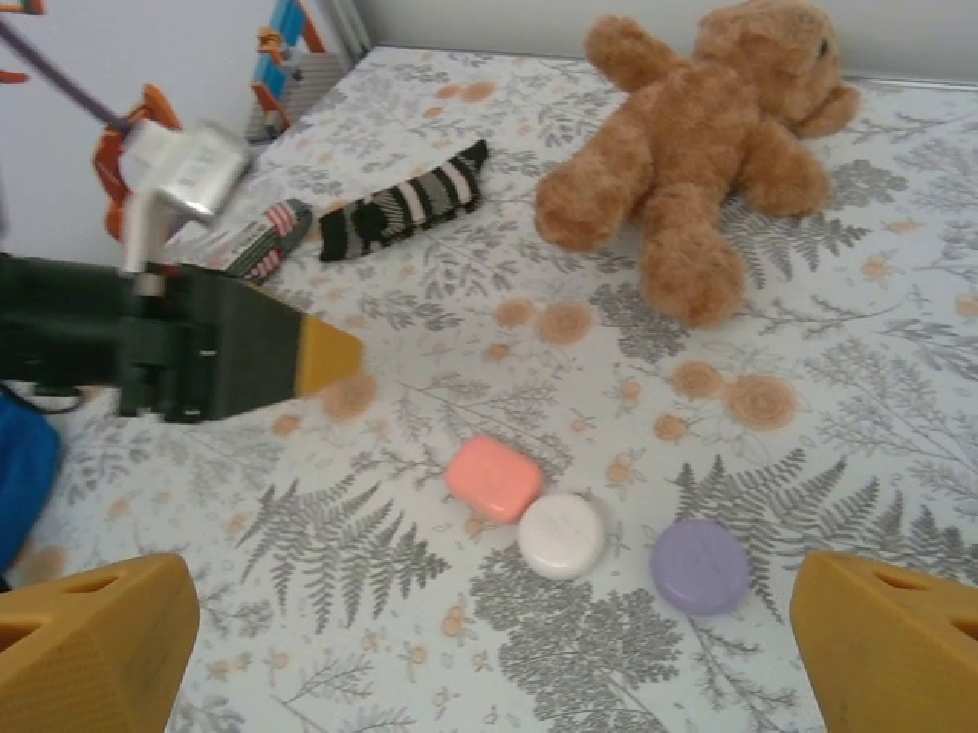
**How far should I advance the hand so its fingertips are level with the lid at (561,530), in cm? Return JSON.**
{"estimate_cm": 19.5}

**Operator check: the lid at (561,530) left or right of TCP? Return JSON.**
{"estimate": "right"}

